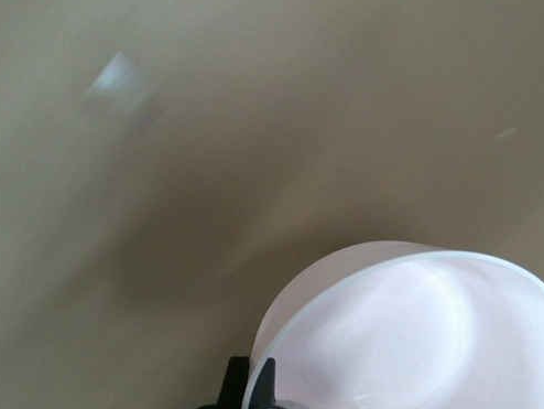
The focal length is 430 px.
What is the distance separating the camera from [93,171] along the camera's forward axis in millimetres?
190

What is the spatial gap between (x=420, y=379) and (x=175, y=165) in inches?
6.09

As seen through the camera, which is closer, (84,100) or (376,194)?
(84,100)

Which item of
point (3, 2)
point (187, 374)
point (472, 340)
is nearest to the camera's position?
point (3, 2)

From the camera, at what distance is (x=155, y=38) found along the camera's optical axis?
185 mm

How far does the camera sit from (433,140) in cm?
23.2

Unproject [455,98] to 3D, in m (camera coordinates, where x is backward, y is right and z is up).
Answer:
(-0.230, 0.099, 0.057)

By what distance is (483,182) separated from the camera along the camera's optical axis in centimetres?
24.7

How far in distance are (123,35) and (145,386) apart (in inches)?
6.67

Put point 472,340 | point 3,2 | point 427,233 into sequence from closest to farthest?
point 3,2
point 472,340
point 427,233

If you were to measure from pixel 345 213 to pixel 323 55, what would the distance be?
80mm

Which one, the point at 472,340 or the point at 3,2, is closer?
the point at 3,2

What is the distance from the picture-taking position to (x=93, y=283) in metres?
0.20

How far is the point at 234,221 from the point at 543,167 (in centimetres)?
19.2

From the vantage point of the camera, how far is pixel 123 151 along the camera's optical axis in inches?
7.55

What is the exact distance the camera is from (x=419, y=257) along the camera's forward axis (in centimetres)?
13.9

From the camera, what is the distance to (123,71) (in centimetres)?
18.5

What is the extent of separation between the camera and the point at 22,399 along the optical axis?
0.20 meters

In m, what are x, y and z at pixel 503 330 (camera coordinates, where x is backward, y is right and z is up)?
(-0.177, 0.099, -0.053)

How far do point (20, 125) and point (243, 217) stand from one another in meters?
0.10

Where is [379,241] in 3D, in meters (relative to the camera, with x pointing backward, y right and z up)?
(-0.223, 0.057, -0.020)

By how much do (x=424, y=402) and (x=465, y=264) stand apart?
74 mm
